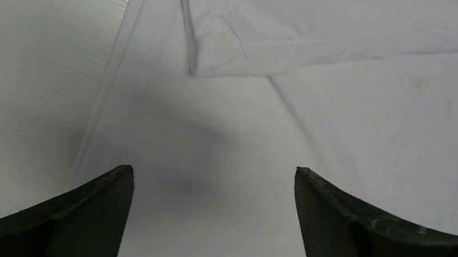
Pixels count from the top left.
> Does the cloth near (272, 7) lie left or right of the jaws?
Right, no doubt.
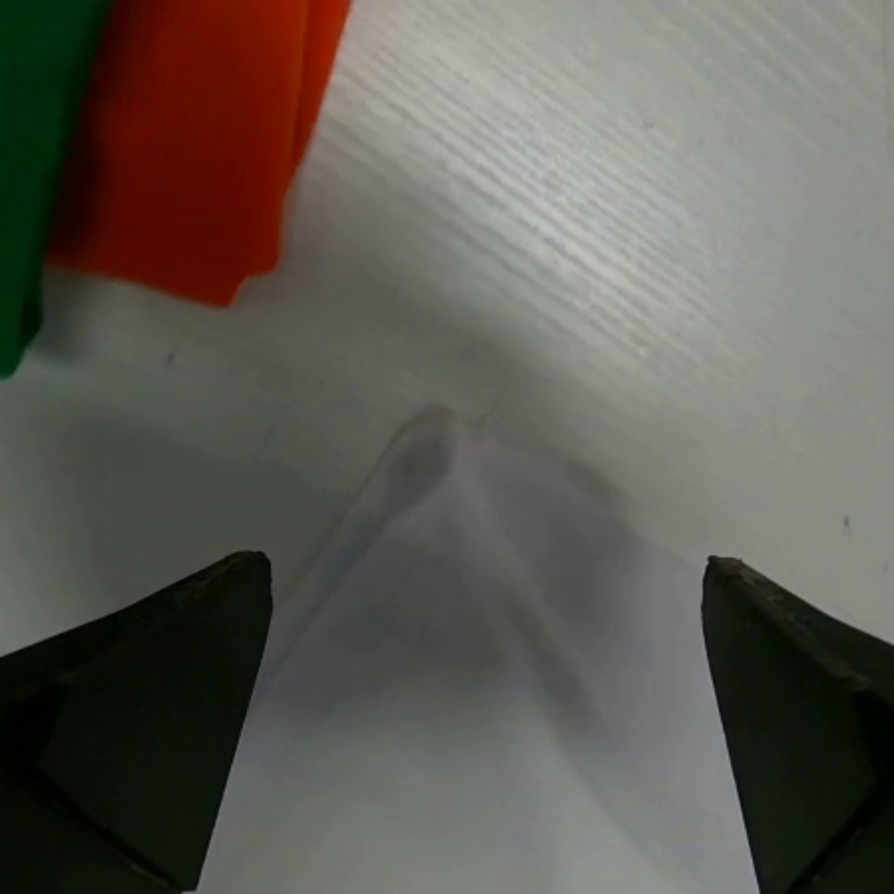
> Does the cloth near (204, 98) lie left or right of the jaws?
Left, no doubt.
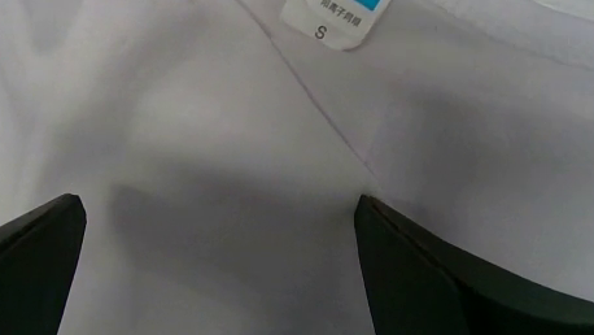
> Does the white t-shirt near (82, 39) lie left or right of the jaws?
Left, no doubt.
